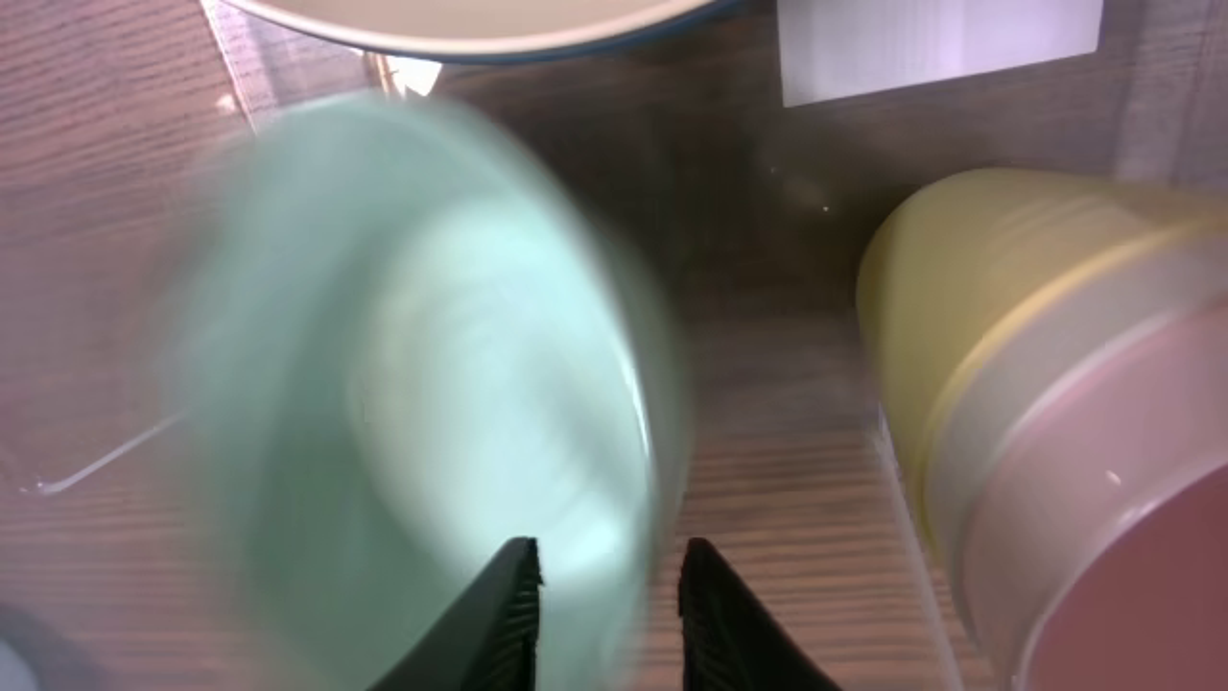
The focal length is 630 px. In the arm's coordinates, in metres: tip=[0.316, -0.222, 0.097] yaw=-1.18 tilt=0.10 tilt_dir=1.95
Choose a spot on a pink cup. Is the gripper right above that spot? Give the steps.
Pink cup: pixel (1094, 563)
Going straight down, the gripper lands at: (648, 305)
Error right in the picture ≈ 0.053 m
Error up in the picture ≈ 0.024 m, after correcting for the viewing angle (in raw pixels, the point is below the landing spot)
Picture right, in the arm's axes = (cos(yaw), sin(yaw)) = (cos(-1.18), sin(-1.18)) = (0.381, -0.925)
Picture up, in the arm's axes = (-sin(yaw), cos(yaw)) = (0.925, 0.381)
Move = error right × picture right + error up × picture up = 0.053 × (0.381, -0.925) + 0.024 × (0.925, 0.381) = (0.042, -0.040) m
Goal = tip + move = (0.316, -0.222) + (0.042, -0.040) = (0.358, -0.262) m
Length of the move = √(0.042² + (-0.040)²) = 0.058 m
Lined up (within 0.02 m)? 0.058 ≥ 0.02, so no
